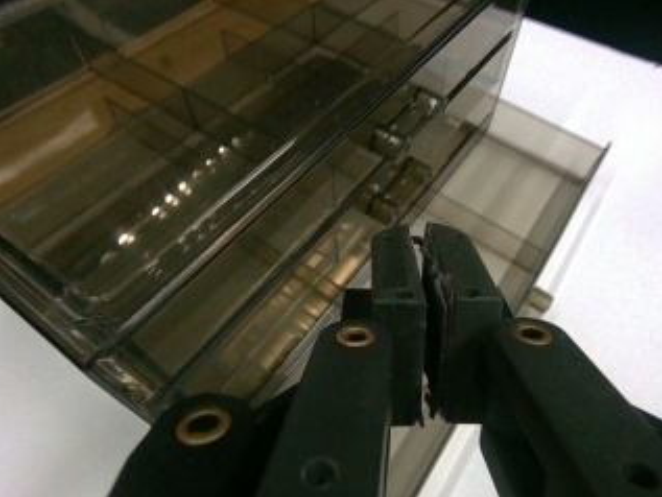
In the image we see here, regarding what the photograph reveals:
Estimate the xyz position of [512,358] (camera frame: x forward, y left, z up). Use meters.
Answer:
(0.066, -0.028, -0.017)

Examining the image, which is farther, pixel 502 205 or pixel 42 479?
pixel 502 205

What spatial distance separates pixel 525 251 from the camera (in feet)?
0.717

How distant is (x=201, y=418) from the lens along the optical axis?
6.4cm

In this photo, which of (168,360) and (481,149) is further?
(481,149)

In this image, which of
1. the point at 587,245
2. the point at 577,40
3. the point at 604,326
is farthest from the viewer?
the point at 577,40

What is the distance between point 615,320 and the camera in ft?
0.655

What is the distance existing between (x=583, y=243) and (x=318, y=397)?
0.211m

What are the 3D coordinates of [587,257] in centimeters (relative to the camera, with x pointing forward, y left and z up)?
(21.9, -13.1, -0.5)

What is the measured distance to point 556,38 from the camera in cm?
32.7

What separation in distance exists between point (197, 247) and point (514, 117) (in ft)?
0.688

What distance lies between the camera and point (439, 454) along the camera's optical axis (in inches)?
6.61

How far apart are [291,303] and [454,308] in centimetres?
8.8

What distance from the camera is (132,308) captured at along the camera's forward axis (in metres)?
0.096

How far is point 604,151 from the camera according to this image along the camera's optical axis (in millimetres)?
220

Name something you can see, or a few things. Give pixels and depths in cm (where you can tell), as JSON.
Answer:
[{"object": "cabinet", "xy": [191, 153]}, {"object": "drawer", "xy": [531, 176], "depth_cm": 25.0}]

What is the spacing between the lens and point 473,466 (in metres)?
0.169

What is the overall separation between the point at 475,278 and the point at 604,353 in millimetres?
151
